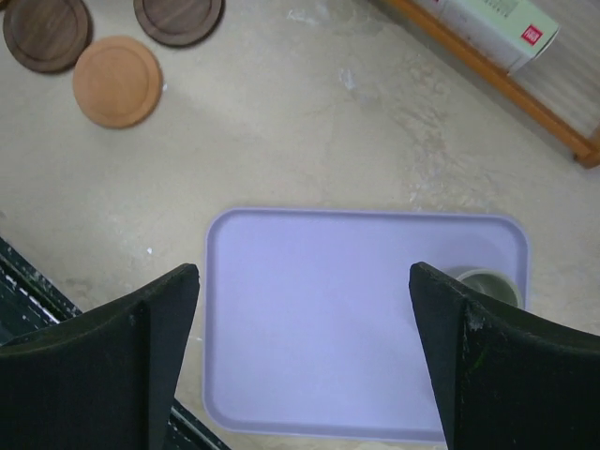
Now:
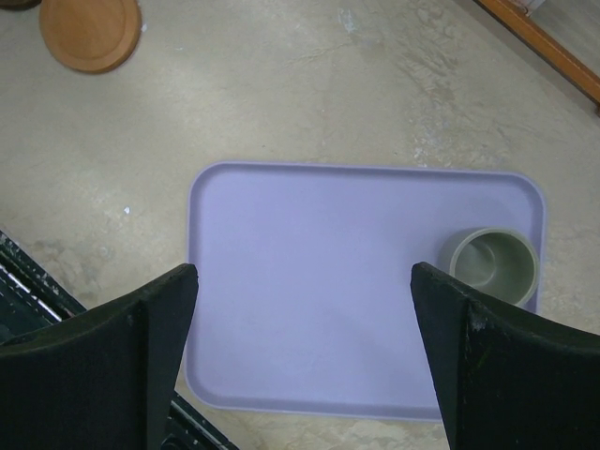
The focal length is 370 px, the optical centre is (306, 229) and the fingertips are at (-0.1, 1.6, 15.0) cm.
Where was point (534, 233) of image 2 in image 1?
[520, 270]
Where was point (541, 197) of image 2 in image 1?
[525, 237]
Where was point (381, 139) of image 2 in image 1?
[379, 184]
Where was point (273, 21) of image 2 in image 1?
[280, 80]
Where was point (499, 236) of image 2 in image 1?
[486, 277]
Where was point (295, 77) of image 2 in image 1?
[301, 130]
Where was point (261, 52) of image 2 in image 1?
[269, 108]
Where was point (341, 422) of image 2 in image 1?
[347, 443]
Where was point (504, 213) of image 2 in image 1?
[493, 251]
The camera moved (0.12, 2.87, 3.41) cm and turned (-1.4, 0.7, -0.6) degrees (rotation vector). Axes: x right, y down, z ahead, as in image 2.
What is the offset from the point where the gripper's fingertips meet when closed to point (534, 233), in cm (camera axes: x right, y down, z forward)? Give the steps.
In image 1: (520, 270)
Lens distortion: small
With the camera's turn undone = (520, 270) rotated by (1.4, -0.7, 0.6) degrees = (513, 263)
Parallax in y = 263 - 233 = 30 px
Pixels from centre = 263 - 229 = 34 px
Depth = (focal length * move down - pixels from centre * move ahead) / parallax = (370 * 2.87 - 34 * 3.41) / 30 = (1061.9 - 115.94) / 30 = 945.96 / 30 = 31.5 cm
Right of the camera ~ 19.7 cm
Down from the camera ~ 0.3 cm
From the fingertips = (right, down, depth) - fingertips = (19.7, 0.3, 31.5) - (-0.1, 1.6, 15.0) = (19.8, -1.3, 16.5) cm
Between the fingers? no
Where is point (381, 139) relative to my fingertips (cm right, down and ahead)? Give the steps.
In image 1: (379, 184)
Lens distortion: small
With the camera's turn undone = (379, 184) rotated by (1.4, -0.7, 0.6) degrees = (375, 176)
Parallax in y = 176 - 139 = 37 px
Pixels from centre = 176 - 229 = -53 px
Depth = (focal length * move down - pixels from centre * move ahead) / parallax = (370 * 2.87 - (-53) * 3.41) / 37 = (1061.9 - (-180.73)) / 37 = 1242.63 / 37 = 33.6 cm
Right of the camera ~ 6.8 cm
Down from the camera ~ -8.3 cm
From the fingertips = (right, down, depth) - fingertips = (6.8, -8.3, 33.6) - (-0.1, 1.6, 15.0) = (6.9, -9.9, 18.6) cm
Between the fingers? no
